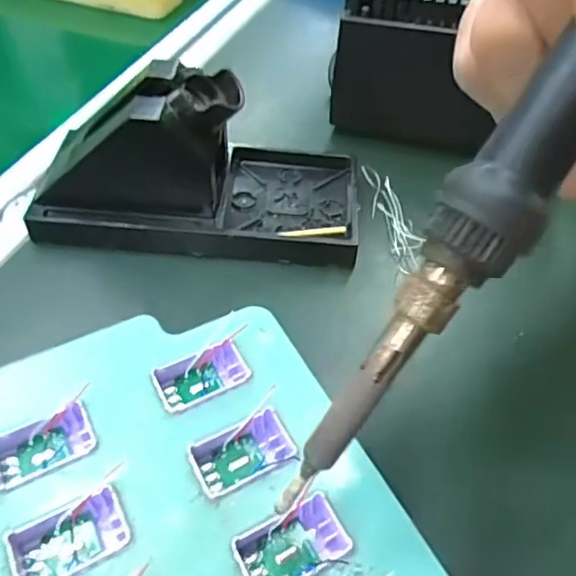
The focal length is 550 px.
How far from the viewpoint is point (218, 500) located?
0.17 metres

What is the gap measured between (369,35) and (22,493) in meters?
0.27

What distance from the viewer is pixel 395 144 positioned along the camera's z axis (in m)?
0.34

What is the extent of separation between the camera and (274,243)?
26.2 cm

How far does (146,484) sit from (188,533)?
0.02 meters

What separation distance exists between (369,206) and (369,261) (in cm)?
3.9

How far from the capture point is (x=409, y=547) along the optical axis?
16.1cm

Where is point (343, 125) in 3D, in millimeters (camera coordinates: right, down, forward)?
(34, -99, 337)

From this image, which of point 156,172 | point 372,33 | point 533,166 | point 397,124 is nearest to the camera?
point 533,166

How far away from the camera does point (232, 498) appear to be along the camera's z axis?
6.61 inches

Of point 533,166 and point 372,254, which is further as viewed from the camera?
point 372,254

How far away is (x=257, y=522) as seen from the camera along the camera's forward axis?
6.43 inches

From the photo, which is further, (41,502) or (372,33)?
(372,33)

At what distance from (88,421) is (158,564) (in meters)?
0.05

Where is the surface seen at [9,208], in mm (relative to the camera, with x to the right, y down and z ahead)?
(-145, -42, 287)

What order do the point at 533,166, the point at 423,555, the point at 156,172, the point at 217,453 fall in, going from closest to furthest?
1. the point at 533,166
2. the point at 423,555
3. the point at 217,453
4. the point at 156,172

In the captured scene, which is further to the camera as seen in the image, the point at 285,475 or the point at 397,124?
the point at 397,124

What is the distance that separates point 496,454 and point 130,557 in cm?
14.1

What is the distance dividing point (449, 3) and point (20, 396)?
0.27 m

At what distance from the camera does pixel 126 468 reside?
17.1 cm

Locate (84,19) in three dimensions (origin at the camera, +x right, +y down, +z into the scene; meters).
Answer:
(-0.176, -0.232, 0.476)

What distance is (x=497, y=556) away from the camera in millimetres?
196

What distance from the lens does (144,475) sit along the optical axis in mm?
171
